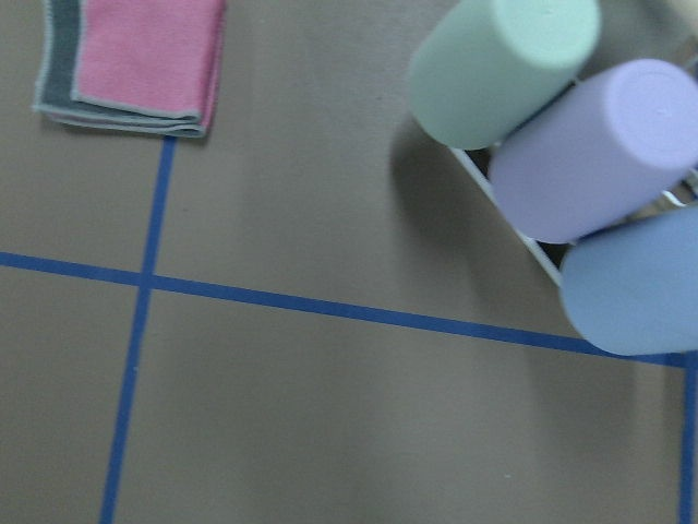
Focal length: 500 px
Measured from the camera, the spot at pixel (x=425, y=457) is 37 cm away.
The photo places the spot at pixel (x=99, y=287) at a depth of 38 cm.
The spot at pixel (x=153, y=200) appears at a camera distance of 39 cm.
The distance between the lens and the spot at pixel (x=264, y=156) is 39 cm.
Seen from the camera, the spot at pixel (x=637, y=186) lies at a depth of 23 cm.
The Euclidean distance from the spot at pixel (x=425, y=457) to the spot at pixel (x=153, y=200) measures 28 cm.
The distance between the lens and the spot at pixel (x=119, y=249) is 38 cm.
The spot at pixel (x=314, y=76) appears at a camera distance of 40 cm.
